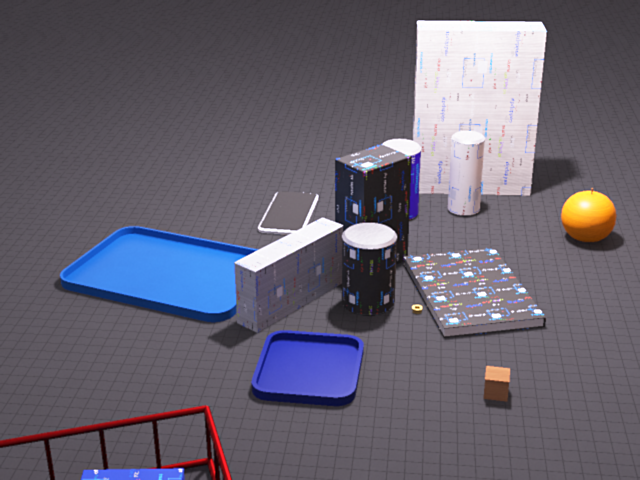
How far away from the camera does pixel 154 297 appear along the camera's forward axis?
4.604 ft

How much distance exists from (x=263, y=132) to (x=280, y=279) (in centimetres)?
72.3

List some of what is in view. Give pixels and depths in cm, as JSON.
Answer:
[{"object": "cube", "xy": [496, 383], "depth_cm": 117.7}, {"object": "can", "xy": [466, 173], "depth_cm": 160.1}]

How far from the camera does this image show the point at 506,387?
3.859 ft

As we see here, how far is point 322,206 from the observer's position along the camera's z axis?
66.12 inches

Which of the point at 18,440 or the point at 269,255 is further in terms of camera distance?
the point at 269,255

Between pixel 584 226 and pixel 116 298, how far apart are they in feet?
2.321

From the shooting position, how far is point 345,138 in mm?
1963

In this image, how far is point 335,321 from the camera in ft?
4.426

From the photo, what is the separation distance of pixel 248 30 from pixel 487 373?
1.715m

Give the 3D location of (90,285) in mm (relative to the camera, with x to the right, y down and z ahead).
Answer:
(-326, 65, 1411)

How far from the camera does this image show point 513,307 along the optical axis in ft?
4.430

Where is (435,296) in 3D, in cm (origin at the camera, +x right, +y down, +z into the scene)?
(16.0, 7.8, 137.8)

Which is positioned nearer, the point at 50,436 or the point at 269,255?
the point at 50,436

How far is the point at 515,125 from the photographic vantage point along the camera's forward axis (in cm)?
165.8

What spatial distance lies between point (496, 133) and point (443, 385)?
1.947ft

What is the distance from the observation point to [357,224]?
53.77 inches

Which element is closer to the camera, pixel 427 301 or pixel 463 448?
pixel 463 448
